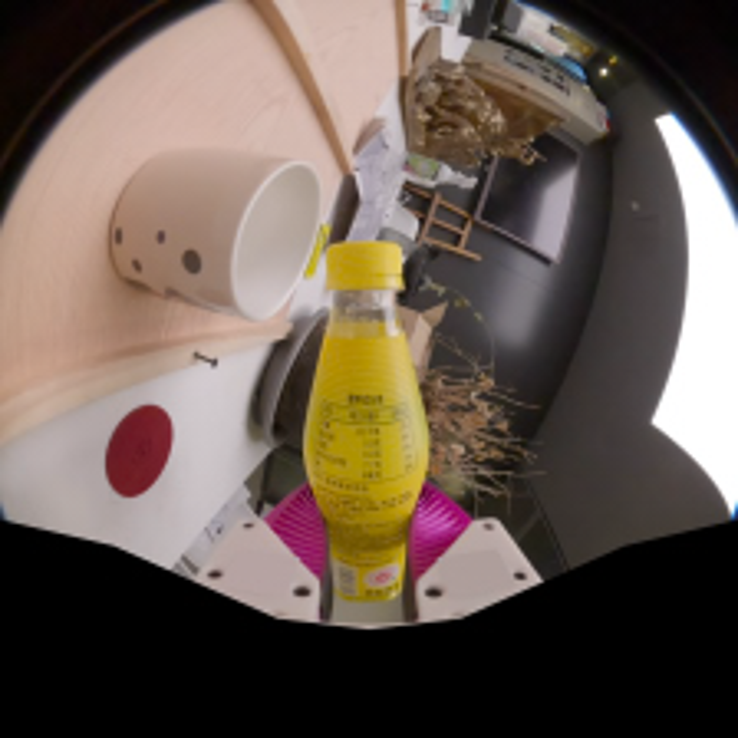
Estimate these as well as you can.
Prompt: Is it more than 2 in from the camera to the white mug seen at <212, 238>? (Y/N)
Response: Y.

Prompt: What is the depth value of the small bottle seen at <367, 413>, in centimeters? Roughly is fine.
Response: 10 cm.

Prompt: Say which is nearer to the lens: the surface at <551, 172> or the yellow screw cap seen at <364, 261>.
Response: The yellow screw cap seen at <364, 261>.

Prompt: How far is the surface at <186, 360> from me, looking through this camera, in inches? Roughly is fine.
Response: 8 in.

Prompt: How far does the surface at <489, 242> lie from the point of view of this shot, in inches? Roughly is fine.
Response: 88 in.

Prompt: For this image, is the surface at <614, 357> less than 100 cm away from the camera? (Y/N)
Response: N.

